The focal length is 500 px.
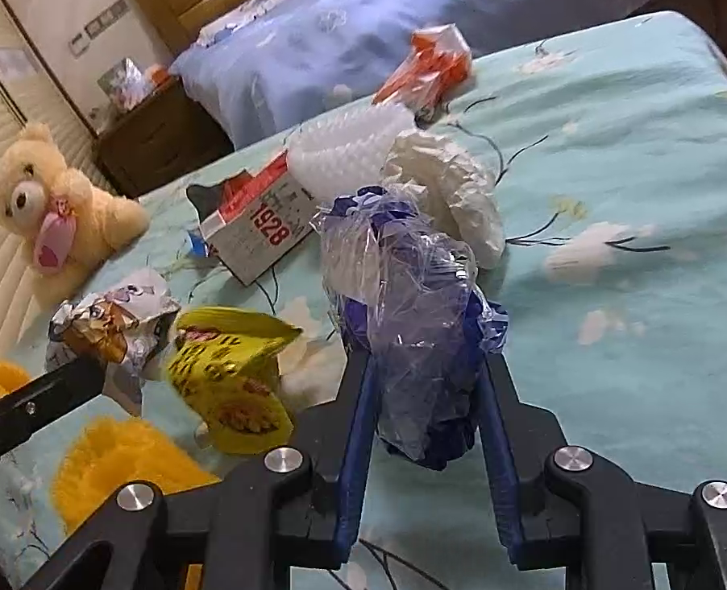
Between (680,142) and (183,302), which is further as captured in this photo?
(183,302)

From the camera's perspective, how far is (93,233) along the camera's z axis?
0.55m

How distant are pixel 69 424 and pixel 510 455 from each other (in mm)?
383

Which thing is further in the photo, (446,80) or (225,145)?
(225,145)

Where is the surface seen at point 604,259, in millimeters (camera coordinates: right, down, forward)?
(95, -13, 180)

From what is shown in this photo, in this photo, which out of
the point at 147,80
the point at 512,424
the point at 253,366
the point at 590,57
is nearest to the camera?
the point at 512,424

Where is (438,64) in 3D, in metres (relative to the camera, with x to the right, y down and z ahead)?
(0.056, -0.178, 0.353)

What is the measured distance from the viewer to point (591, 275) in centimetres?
18.3

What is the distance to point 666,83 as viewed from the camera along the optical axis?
232 mm

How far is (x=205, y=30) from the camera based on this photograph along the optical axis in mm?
1929

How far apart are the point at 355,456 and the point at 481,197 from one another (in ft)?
0.46

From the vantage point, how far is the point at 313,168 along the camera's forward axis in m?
0.27

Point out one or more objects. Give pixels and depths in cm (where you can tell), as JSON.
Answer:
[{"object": "yellow wrapper", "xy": [230, 370], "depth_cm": 19.8}, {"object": "yellow foam net", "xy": [120, 471]}]

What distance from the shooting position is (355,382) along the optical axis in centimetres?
10.7

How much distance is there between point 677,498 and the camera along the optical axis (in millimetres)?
68

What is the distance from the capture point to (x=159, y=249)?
0.48 m

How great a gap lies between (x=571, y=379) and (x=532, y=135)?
0.17 meters

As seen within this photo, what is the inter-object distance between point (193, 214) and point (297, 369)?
317 millimetres
